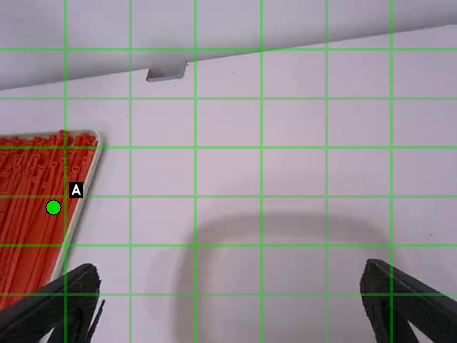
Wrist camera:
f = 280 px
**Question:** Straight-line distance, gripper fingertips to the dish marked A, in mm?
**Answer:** Around 346 mm, I'd say.

